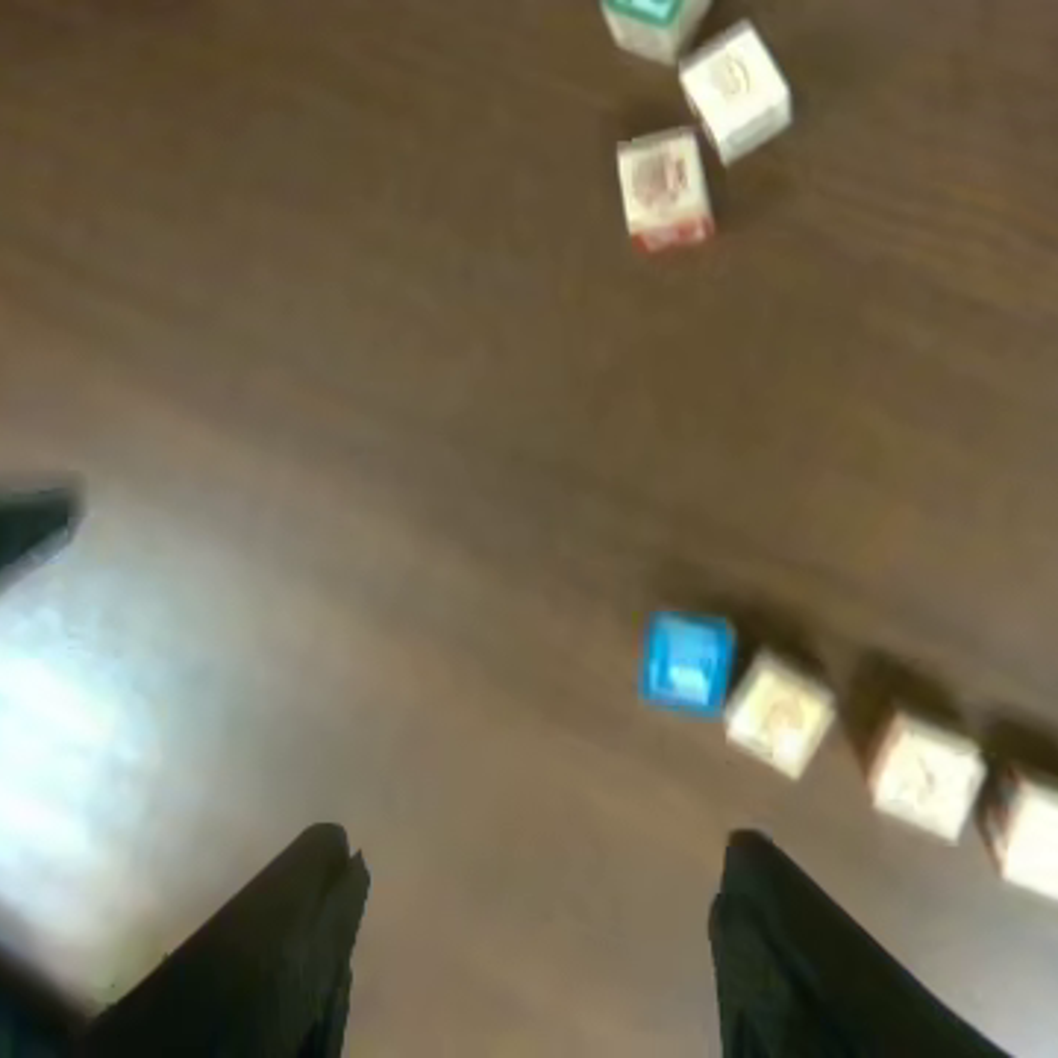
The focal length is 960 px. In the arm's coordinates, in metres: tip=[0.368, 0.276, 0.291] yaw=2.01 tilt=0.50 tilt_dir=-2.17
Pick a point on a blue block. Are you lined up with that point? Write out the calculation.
Blue block: pixel (692, 662)
Spot straight below the gripper: (729, 610)
Offset right in the image ≈ -0.010 m
Offset up in the image ≈ -0.016 m
Image right, in the arm's axes = (cos(yaw), sin(yaw)) = (cos(2.01), sin(2.01)) = (-0.425, 0.905)
Image up, in the arm's axes = (-sin(yaw), cos(yaw)) = (-0.905, -0.425)
Move = offset right × image right + offset up × image up = -0.010 × (-0.425, 0.905) + (-0.016) × (-0.905, -0.425) = (0.019, -0.002) m
New position = tip + move = (0.368, 0.276) + (0.019, -0.002) = (0.387, 0.274) m
Distance to move = √(0.019² + (-0.002)²) = 0.019 m
Lined up (within 0.02 m)? 0.019 < 0.02, so yes
